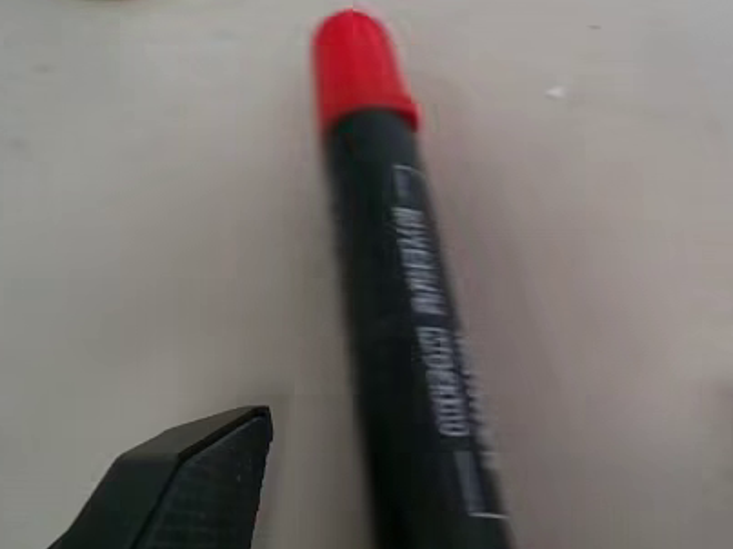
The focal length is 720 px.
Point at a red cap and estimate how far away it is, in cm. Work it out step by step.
Position in the image: (357, 75)
Opposite edges: (315, 75), (396, 67)
Span in pixels = √((396 − 315)² + (75 − 67)²) = 81 px
Real span ≈ 1.5 cm
Depth = focal length × real span / span in pixels = 720 × 1.5 / 81 = 13.3 cm
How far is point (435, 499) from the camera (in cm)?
9.2
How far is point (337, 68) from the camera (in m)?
0.13
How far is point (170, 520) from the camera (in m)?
0.07
